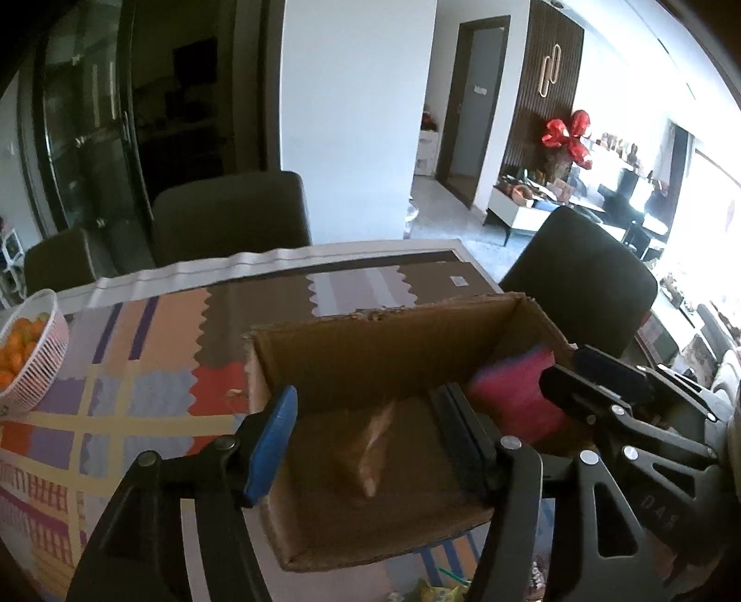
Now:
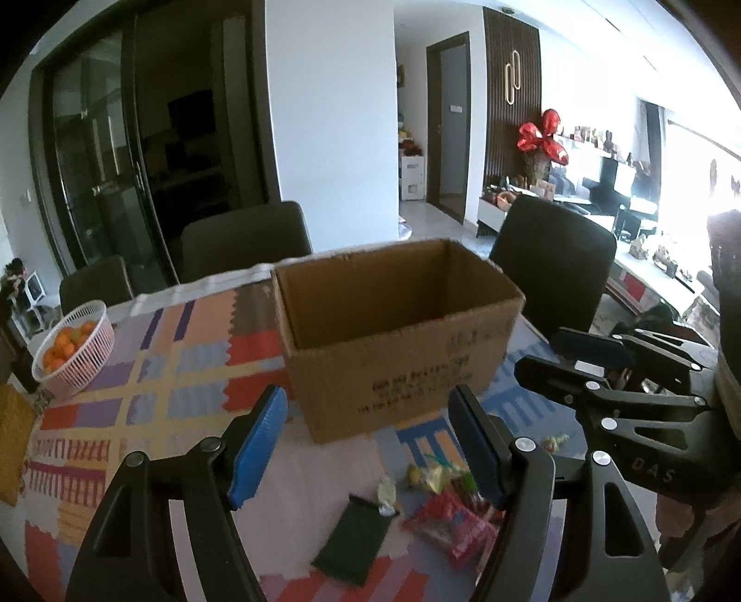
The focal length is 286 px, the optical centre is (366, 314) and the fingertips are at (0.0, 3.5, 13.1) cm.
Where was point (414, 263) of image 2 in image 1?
[460, 324]
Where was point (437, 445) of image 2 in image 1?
[455, 556]
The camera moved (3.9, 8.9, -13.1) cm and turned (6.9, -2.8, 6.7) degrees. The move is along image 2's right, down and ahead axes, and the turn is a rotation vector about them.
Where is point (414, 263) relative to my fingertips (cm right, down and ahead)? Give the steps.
Match in image 1: (460, 324)
Lens distortion: small
Corrected for the turn = (460, 324) rotated by (-6.9, 2.8, -6.7) degrees = (479, 347)
Parallax in y = 347 − 263 = 84 px
Pixels from centre = 347 − 314 = 33 px
Depth = (focal length × move down − pixels from centre × move ahead) ÷ parallax = (286 × 8.9 − 33 × (-13.1)) ÷ 84 = (2545.4 − (-432.3)) ÷ 84 = 2977.7 ÷ 84 = 35.4 cm
Right of the camera ≈ 6.0 cm
Down from the camera ≈ -6.6 cm
Offset = (right, down, depth) − fingertips = (6.0, -6.6, 35.4) − (0.0, 3.5, 13.1) = (6.0, -10.1, 22.3) cm
Between the fingers? no
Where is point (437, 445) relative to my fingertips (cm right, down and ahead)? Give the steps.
Match in image 1: (455, 556)
Lens distortion: too large to triangulate
Depth by eye ≈ 28.5 cm
Right of the camera ≈ 7.8 cm
Down from the camera ≈ 14.4 cm
Offset = (right, down, depth) − fingertips = (7.8, 14.4, 28.5) − (0.0, 3.5, 13.1) = (7.8, 10.9, 15.4) cm
Between the fingers? no
